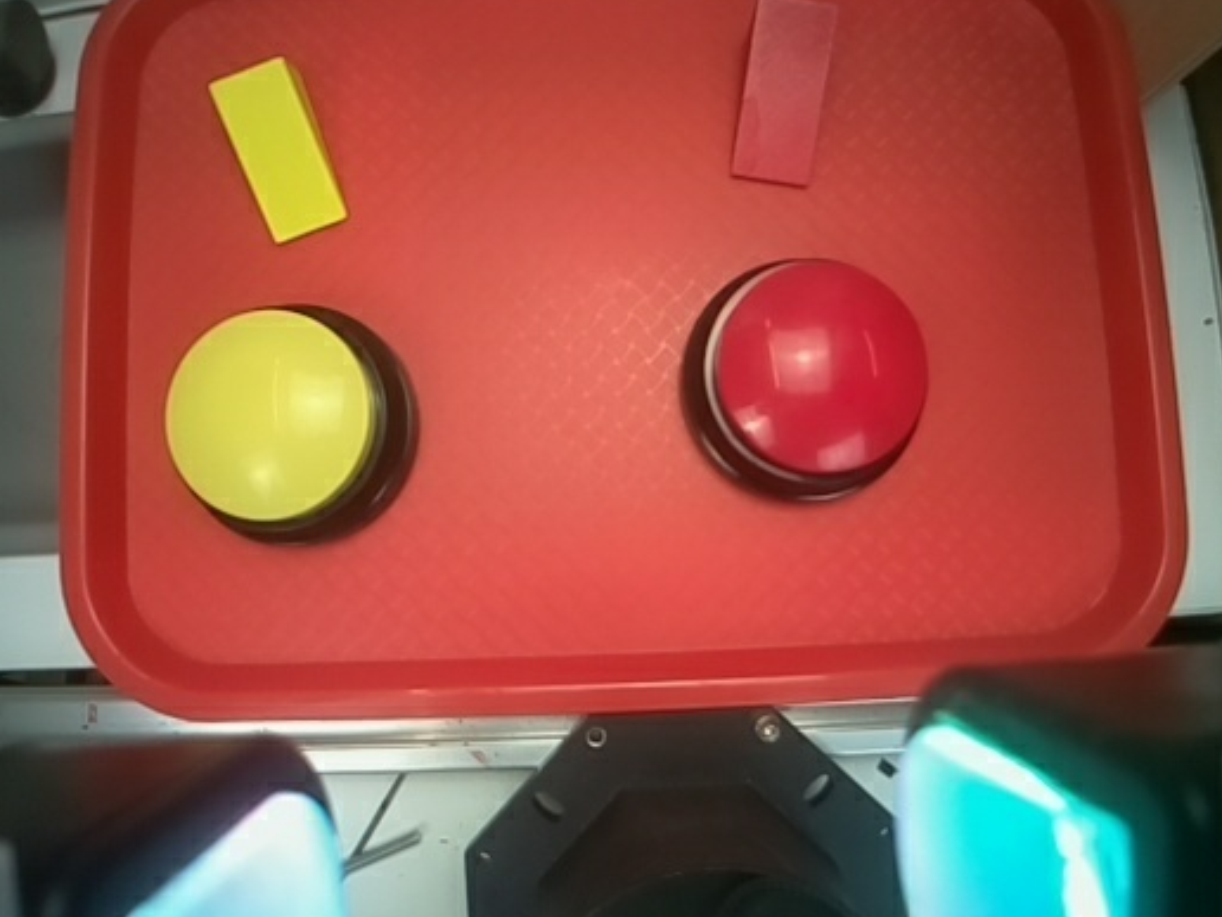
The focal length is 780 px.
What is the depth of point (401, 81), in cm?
30.3
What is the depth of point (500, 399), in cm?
29.6
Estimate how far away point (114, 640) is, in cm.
27.7
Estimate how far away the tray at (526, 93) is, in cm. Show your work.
Real size ≈ 41.9 cm
Opposite edges: (66, 325), (1163, 321)
Apparent size = √((1163 − 66)² + (325 − 321)²) = 1097 px
Distance from the camera = focal length × real size / apparent size = 780 × 41.9 / 1097 = 29.8 cm
